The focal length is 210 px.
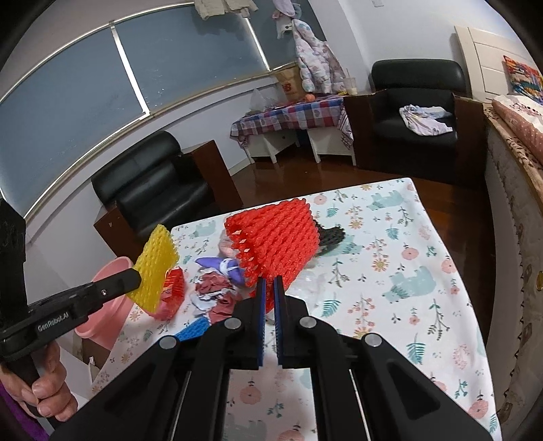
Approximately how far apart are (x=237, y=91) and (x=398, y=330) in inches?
94.08

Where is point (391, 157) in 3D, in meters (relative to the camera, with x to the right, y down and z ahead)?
(0.763, -0.455, 1.096)

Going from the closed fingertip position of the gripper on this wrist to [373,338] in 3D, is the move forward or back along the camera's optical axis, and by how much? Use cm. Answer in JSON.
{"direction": "back", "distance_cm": 6.4}

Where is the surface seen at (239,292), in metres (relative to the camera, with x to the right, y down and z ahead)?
(-0.039, 0.079, 0.257)

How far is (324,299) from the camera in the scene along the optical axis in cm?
22.0

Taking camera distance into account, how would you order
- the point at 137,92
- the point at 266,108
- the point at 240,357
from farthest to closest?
the point at 266,108 → the point at 137,92 → the point at 240,357

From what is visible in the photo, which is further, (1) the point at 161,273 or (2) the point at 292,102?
(2) the point at 292,102

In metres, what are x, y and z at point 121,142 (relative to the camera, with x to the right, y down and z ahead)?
(-1.231, -0.726, 1.291)

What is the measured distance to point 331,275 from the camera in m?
0.241

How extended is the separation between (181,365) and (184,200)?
4.045ft

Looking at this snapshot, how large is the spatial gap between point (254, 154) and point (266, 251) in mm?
2206

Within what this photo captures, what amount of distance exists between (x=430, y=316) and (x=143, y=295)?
276 millimetres

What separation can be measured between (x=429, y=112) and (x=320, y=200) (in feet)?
4.099

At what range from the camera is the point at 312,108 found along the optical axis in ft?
4.286

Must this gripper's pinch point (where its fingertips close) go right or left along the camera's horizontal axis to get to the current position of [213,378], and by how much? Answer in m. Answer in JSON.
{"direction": "left", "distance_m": 0.018}

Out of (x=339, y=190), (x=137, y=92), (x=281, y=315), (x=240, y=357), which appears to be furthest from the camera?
(x=137, y=92)

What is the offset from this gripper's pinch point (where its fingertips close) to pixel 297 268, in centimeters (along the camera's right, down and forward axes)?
(1.9, -0.9, 1.9)

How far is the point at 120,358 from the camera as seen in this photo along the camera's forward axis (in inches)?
8.73

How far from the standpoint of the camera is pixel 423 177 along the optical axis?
100.0cm

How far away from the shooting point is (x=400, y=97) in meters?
1.077

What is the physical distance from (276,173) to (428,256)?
5.620 ft

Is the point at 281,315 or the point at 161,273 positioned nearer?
the point at 281,315

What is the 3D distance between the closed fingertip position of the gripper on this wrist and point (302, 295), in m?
0.119

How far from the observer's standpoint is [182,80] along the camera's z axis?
4.827 ft

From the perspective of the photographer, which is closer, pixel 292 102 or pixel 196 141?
pixel 292 102

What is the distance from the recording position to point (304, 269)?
0.868ft

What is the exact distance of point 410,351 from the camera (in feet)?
0.443
